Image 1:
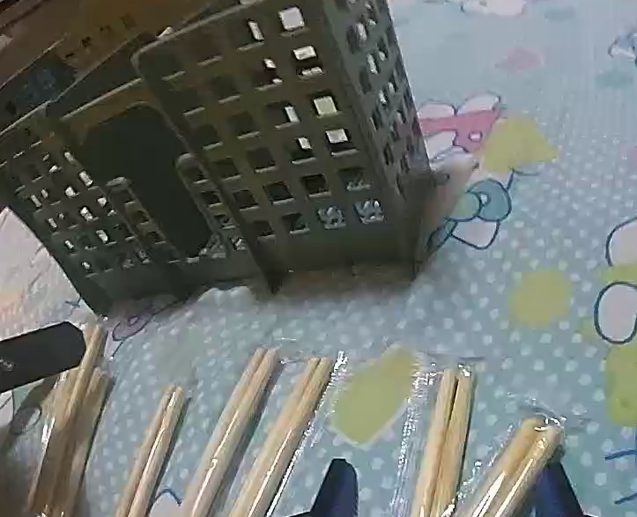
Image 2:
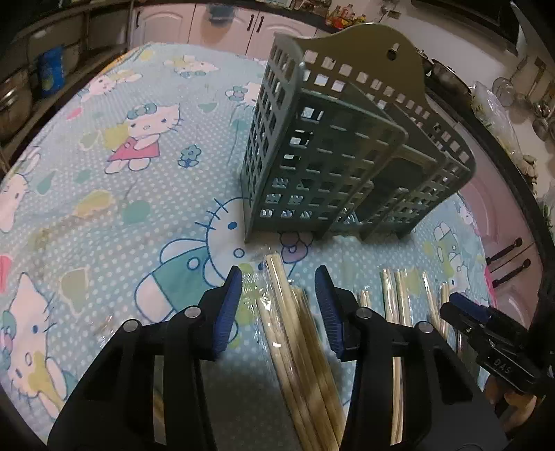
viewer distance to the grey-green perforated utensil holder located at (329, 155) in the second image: 10.0 centimeters
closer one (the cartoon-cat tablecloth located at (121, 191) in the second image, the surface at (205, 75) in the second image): the cartoon-cat tablecloth located at (121, 191) in the second image
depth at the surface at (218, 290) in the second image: 9.2 centimeters
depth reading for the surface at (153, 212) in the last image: 13.3 centimeters
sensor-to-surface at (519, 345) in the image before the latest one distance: 14.9 centimeters
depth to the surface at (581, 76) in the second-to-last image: 24.7 centimeters
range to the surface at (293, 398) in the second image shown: 9.6 centimeters
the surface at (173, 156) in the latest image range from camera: 16.6 centimeters
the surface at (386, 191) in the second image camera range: 14.2 centimeters
